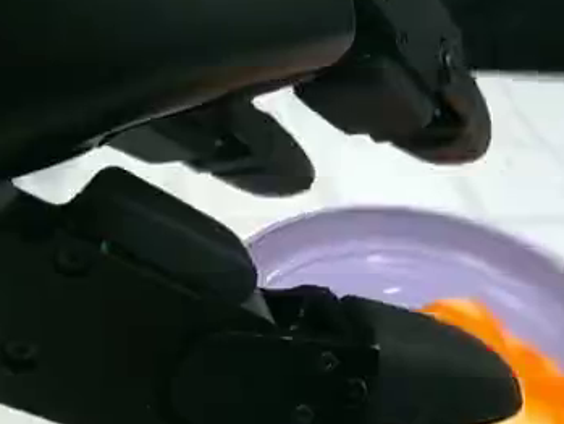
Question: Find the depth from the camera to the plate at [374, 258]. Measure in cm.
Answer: about 32.5 centimeters

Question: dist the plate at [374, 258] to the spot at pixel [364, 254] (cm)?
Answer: about 0.5 centimeters

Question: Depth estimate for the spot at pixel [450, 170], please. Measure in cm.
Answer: about 42.9 centimeters

